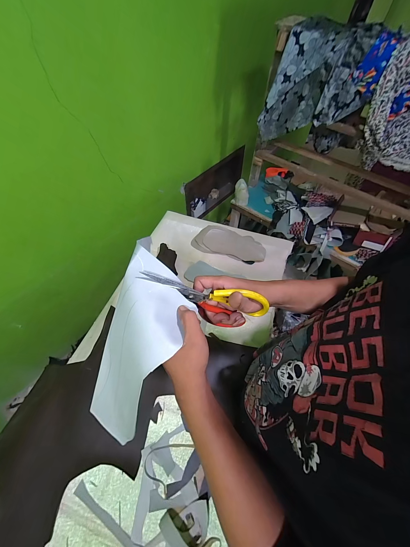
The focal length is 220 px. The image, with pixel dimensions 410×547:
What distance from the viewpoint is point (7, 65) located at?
2.023ft

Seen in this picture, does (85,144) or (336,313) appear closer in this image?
(336,313)

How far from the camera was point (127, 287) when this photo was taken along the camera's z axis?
32.3cm

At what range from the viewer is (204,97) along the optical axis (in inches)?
44.06

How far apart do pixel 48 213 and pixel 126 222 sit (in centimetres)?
37.2

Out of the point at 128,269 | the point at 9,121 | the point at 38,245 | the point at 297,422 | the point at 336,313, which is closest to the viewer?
the point at 297,422

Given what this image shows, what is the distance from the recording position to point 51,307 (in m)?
1.17

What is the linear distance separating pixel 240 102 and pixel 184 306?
1.35 meters

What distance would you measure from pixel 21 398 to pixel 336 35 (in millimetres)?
2092

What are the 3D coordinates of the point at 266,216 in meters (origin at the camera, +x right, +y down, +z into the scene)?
(0.337, -0.311, 1.216)

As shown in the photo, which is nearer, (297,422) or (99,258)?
(297,422)

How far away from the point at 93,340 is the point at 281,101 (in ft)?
3.79

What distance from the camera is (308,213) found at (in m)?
1.12

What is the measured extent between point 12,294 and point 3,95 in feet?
2.36

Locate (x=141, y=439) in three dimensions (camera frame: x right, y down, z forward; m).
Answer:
(-0.173, 0.450, 0.604)

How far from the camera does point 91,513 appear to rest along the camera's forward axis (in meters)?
0.53

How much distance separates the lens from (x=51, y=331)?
4.044 ft

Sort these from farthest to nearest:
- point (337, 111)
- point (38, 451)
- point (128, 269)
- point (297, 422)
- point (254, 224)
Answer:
point (254, 224)
point (337, 111)
point (38, 451)
point (128, 269)
point (297, 422)

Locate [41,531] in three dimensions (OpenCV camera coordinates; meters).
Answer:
(-0.369, 0.583, 0.504)

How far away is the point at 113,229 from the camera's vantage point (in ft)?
3.95

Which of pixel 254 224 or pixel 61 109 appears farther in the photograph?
pixel 254 224

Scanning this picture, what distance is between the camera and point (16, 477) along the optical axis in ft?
1.81

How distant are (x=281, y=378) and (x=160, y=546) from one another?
1.752 ft
